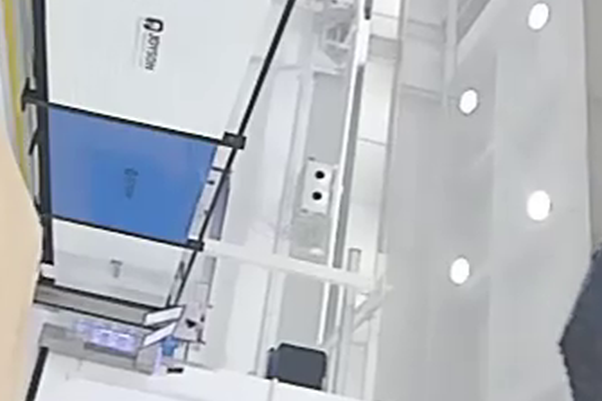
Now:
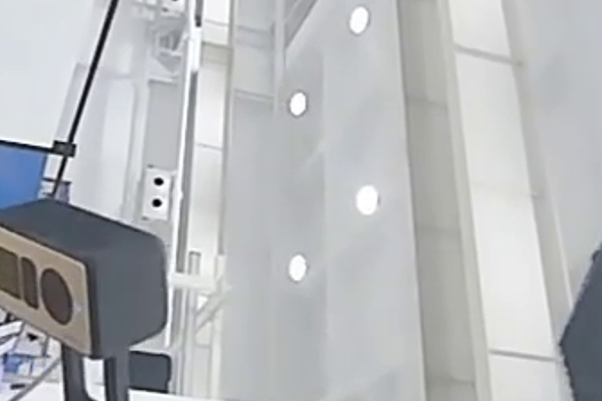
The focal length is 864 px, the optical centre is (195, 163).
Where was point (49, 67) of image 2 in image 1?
[224, 58]
